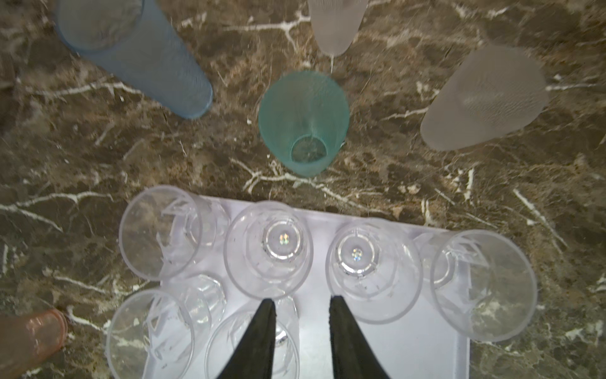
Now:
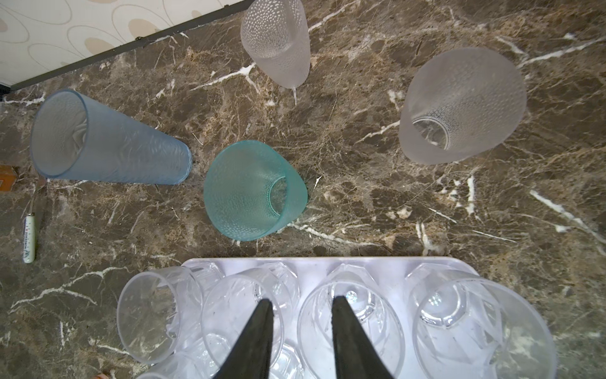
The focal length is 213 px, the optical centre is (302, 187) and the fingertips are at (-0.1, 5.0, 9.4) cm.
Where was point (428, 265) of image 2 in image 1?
[430, 234]
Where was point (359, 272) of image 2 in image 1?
[371, 230]
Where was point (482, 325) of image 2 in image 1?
[466, 288]
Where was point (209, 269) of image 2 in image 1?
[217, 209]
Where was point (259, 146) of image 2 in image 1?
[319, 82]
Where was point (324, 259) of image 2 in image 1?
[337, 217]
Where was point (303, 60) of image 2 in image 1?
[354, 28]
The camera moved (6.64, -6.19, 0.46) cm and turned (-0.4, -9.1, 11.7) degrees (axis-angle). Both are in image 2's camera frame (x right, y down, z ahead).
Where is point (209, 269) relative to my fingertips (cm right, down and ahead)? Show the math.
Same point in image 1: (217, 209)
Lens distortion: small
Without the rotation = (217, 209) rotated by (0.4, 9.1, -11.7) degrees = (260, 219)
Parallax in x = 260 − 209 = 51 px
Pixels from centre = 260 − 302 = -42 px
Depth = (focal length × move right − pixels from centre × move ahead) ÷ parallax = (213 × 6.64 − (-42) × 0.46) ÷ 51 = (1414.32 − (-19.32)) ÷ 51 = 1433.64 ÷ 51 = 28.1 cm
Right of the camera ≈ -12.3 cm
Down from the camera ≈ 10.1 cm
From the fingertips = (right, down, depth) − fingertips = (-12.3, 10.1, 28.1) − (-0.1, 5.0, 9.4) = (-12.2, 5.1, 18.7) cm
If I closed now, would that point be between the fingertips? no
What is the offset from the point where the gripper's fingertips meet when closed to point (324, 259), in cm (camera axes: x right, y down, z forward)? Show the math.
Same point in image 1: (337, 217)
Lens distortion: small
Without the rotation = (337, 217) rotated by (0.4, 9.1, -11.7) degrees = (378, 205)
Parallax in x = 378 − 324 = 54 px
Pixels from centre = 378 − 302 = 76 px
Depth = (focal length × move right − pixels from centre × move ahead) ÷ parallax = (213 × 6.64 − 76 × 0.46) ÷ 54 = (1414.32 − 34.96) ÷ 54 = 1379.36 ÷ 54 = 25.5 cm
Right of the camera ≈ 2.6 cm
Down from the camera ≈ 8.1 cm
From the fingertips = (right, down, depth) − fingertips = (2.6, 8.1, 25.5) − (-0.1, 5.0, 9.4) = (2.7, 3.1, 16.1) cm
If I closed now, would that point be between the fingertips? no
